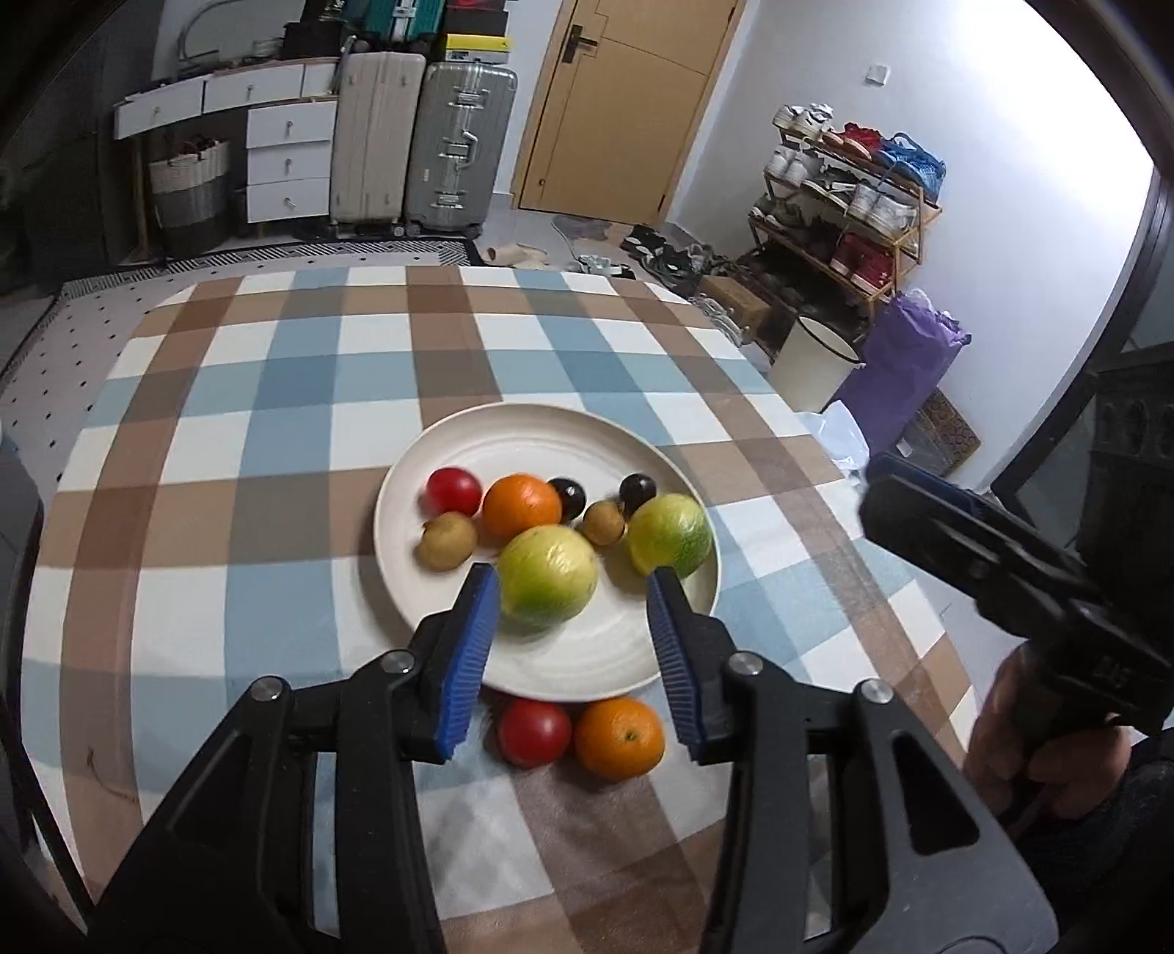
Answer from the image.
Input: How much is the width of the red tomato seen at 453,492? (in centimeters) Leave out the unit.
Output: 3.9
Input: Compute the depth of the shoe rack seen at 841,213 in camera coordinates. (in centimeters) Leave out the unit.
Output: 140.3
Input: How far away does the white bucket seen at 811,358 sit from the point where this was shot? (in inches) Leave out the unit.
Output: 56.9
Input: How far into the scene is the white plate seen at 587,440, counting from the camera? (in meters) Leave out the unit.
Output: 0.387
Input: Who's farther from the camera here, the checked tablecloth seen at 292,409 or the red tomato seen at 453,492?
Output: checked tablecloth
